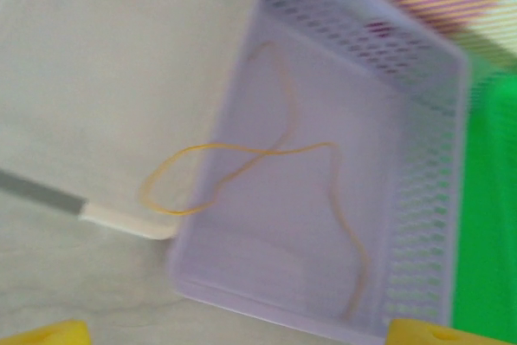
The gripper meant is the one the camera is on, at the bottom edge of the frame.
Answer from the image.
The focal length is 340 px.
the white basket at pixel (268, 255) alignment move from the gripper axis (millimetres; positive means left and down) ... [-32, 116]
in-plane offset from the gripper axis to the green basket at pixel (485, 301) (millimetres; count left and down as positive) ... [-241, 150]
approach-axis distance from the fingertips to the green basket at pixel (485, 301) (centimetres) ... 18
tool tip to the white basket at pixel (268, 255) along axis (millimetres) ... 214
